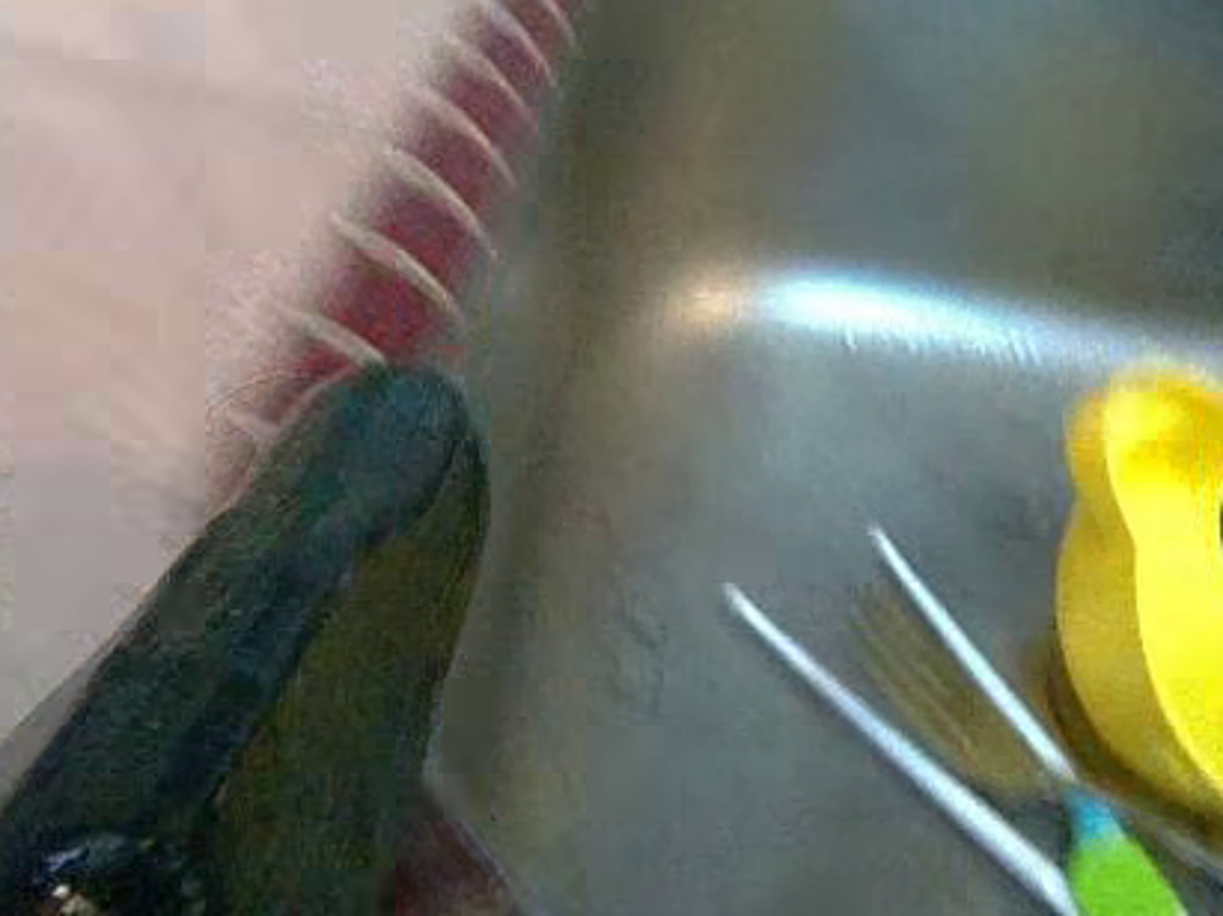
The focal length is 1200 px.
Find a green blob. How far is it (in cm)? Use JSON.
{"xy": [1129, 905], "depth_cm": 26.9}
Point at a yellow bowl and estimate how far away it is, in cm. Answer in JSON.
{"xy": [1176, 682], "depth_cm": 27.5}
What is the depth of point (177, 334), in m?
0.146
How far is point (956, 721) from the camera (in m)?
0.297
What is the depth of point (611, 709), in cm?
27.5
